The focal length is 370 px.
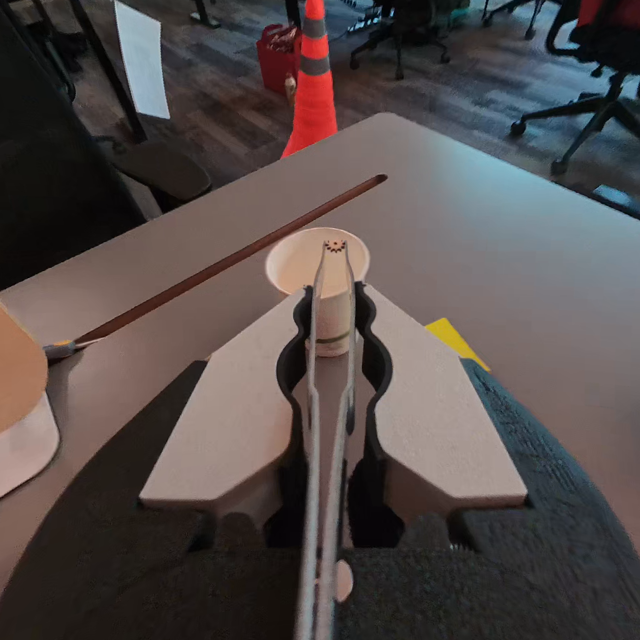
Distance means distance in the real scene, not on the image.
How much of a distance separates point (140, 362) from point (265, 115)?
91.65 inches

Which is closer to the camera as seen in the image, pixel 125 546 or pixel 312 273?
pixel 125 546

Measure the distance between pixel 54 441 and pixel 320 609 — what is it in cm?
41.8

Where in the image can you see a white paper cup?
[297,263]

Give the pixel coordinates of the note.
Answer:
[452, 337]

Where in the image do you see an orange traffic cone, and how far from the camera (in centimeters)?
[313,72], 149.0 centimeters

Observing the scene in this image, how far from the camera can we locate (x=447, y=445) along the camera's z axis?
0.071m

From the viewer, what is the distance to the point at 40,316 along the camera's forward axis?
0.484m

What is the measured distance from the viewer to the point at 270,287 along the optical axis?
46.6cm

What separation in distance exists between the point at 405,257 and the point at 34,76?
73.4cm

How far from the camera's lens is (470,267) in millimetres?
443

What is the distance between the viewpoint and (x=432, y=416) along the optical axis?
7.8 cm

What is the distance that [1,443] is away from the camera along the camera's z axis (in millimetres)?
377

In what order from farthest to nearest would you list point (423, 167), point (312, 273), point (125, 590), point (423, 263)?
point (423, 167)
point (423, 263)
point (312, 273)
point (125, 590)

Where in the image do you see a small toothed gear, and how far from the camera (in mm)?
(335, 246), 251 mm

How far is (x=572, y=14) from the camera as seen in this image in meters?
1.410

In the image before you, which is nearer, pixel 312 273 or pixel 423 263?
pixel 312 273

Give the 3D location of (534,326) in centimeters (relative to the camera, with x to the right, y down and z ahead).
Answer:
(22.9, 0.7, 38.1)

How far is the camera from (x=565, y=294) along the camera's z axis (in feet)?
1.313

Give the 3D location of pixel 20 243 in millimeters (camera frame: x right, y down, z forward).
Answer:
(-577, -149, 759)

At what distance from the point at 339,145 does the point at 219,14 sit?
4.310m
